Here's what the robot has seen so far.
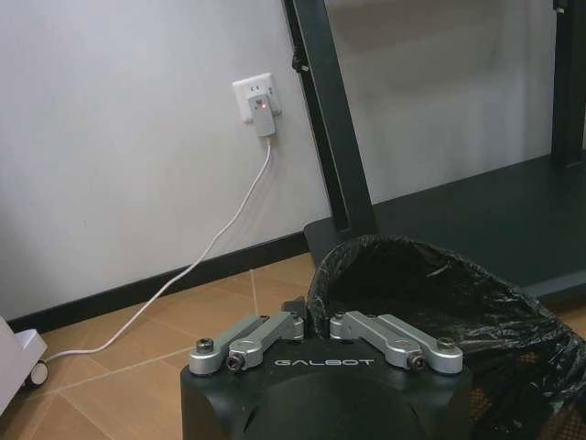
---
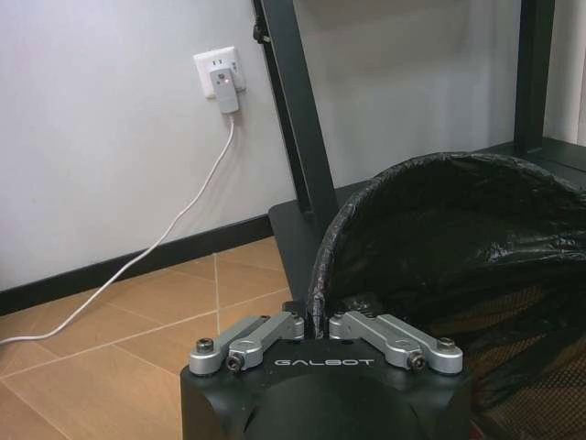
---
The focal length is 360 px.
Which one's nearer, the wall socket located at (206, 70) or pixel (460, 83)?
The wall socket located at (206, 70)
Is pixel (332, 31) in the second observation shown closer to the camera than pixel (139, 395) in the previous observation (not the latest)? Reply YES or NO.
NO
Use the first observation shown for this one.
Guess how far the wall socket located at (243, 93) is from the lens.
757 mm
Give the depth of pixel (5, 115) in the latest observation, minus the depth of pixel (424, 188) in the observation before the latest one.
-235 mm
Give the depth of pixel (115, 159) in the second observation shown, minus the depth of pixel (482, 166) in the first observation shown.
-163 mm
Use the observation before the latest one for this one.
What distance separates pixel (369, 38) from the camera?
763 mm
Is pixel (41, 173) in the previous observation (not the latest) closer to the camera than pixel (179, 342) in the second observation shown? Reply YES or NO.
NO
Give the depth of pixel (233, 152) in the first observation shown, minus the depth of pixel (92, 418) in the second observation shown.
286 mm
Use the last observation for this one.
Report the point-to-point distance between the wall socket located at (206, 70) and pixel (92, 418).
639 mm
